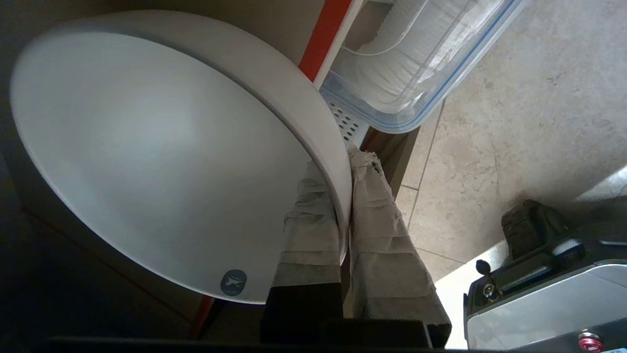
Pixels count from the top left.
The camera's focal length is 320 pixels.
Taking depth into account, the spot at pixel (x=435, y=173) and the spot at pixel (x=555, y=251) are 0.270 m apart.
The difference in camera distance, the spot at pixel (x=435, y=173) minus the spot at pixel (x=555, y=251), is 0.221 m.
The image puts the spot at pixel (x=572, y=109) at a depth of 0.521 m.
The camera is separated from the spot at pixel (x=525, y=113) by 0.554 m.
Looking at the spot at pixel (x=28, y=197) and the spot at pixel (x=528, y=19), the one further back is the spot at pixel (x=528, y=19).
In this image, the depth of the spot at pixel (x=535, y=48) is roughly 0.496 m.
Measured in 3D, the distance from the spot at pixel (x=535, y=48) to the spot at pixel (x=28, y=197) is 0.743 m.
